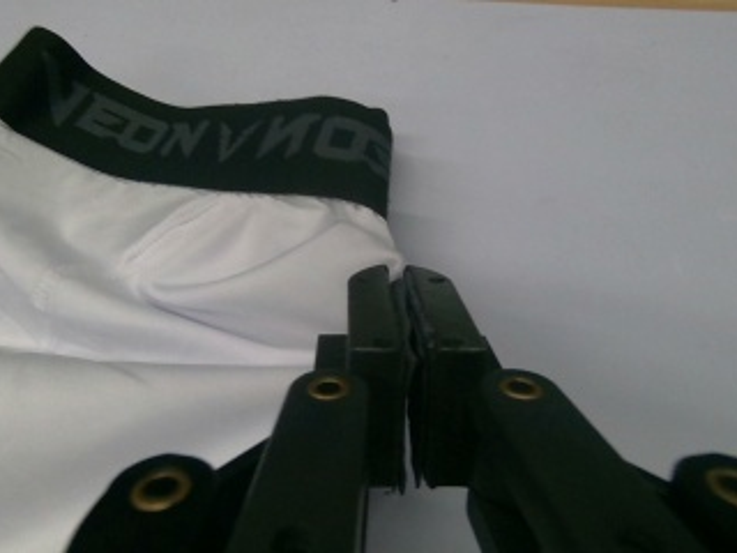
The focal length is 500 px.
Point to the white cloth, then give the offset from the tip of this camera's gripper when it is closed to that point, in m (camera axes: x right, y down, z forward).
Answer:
(100, 302), offset (-0.086, 0.001, 0.035)

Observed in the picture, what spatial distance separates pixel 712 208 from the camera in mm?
167

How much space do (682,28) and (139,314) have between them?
0.795 feet

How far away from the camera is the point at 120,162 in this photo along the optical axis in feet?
0.601

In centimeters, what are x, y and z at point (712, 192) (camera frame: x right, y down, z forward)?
(11.5, -2.8, 17.0)

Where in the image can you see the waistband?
(190, 127)

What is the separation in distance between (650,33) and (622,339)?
5.82 inches

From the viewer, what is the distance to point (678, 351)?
143 mm

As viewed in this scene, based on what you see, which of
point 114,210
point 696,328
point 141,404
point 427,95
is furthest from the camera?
point 427,95

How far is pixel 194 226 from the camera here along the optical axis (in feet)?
0.538

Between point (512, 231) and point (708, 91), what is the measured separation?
0.104 m

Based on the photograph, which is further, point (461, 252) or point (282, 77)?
point (282, 77)

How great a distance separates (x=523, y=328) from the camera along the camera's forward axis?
0.150 metres

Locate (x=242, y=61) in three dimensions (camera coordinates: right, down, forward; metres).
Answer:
(-0.059, -0.101, 0.232)

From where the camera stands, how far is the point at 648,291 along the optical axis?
0.503ft

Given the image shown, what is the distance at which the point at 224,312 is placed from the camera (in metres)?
0.141

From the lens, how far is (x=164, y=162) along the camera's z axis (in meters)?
0.182

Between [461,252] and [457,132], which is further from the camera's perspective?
[457,132]

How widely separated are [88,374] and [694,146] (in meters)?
0.211
